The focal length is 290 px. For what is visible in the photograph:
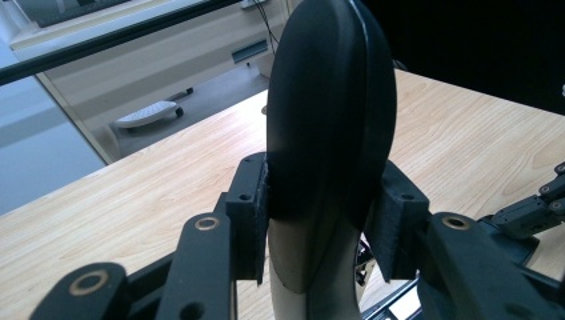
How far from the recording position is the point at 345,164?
2.91 inches

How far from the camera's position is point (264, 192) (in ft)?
0.30

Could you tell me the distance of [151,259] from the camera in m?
0.35

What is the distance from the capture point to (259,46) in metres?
1.60

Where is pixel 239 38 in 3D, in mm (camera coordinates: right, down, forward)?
(-233, -647, 1531)

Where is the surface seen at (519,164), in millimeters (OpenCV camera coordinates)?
(277, 6, 336)

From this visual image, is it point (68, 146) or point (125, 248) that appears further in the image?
point (68, 146)

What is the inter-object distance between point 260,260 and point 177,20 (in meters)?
1.19

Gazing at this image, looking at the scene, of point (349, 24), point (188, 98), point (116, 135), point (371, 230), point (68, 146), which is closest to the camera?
point (349, 24)

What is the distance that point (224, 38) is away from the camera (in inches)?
59.04

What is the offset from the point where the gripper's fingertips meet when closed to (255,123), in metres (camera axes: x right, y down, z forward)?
(-0.061, -0.075, 0.419)

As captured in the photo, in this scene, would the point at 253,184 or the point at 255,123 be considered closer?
the point at 253,184

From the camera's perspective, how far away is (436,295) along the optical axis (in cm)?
6.6

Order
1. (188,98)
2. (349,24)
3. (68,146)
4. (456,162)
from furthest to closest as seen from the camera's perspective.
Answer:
(188,98) > (68,146) > (456,162) > (349,24)

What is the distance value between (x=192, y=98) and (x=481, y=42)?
5.824 ft

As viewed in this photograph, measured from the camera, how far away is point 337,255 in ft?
0.28

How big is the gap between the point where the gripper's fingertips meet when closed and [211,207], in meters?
0.30

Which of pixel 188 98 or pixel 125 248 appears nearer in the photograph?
pixel 125 248

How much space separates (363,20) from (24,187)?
1.62 meters

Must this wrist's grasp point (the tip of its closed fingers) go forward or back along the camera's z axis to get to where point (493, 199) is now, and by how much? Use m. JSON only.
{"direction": "forward", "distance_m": 0.195}

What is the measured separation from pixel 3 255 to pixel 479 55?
4.369ft

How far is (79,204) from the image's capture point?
0.46 m

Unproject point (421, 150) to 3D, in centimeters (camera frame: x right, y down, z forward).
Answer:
(18.7, -1.3, 38.9)

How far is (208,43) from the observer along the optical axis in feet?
4.86

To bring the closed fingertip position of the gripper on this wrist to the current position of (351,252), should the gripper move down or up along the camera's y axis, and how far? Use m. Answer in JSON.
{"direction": "down", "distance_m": 0.021}

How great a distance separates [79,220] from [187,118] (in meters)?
1.56

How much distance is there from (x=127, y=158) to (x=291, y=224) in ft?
1.74
